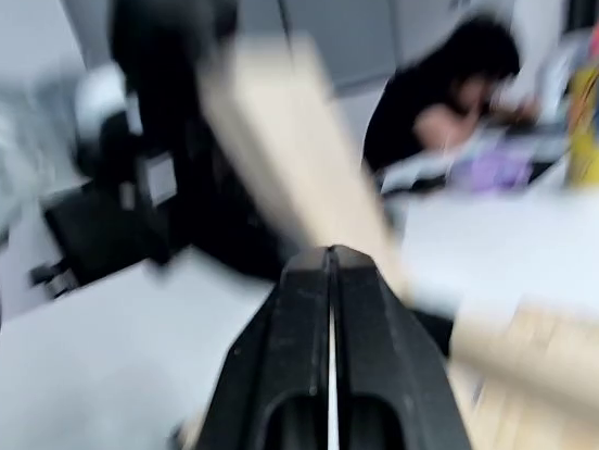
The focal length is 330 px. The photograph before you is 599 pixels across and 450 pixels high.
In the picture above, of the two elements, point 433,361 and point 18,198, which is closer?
point 433,361

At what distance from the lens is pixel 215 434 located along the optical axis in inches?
2.07

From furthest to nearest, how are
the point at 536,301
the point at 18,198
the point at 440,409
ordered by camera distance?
the point at 536,301 → the point at 18,198 → the point at 440,409

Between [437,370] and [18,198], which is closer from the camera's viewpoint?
[437,370]

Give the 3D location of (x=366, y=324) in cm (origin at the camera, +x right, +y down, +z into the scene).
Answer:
(1.2, 1.9, 6.0)

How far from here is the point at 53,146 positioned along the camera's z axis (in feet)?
0.69

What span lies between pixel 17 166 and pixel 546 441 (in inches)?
13.14

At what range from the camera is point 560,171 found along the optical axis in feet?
1.75

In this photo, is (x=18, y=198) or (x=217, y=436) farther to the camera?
(x=18, y=198)

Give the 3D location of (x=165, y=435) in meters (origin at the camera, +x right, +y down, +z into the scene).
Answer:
(-0.109, 0.172, 0.268)

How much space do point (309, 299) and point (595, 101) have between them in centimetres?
57.0

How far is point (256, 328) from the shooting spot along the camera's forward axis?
65mm

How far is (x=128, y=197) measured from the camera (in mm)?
209

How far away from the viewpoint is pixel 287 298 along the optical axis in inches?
2.67

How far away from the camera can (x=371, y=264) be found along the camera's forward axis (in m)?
0.08

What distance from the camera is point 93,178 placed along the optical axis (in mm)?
217

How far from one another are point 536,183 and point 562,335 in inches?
14.52

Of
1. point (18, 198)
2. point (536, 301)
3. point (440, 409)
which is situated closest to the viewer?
point (440, 409)

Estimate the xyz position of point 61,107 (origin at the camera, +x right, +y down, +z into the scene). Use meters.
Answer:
(-0.142, -0.070, 0.211)

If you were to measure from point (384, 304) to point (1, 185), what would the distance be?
23.0cm

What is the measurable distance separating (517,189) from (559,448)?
444 millimetres

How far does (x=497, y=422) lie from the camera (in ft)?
0.59
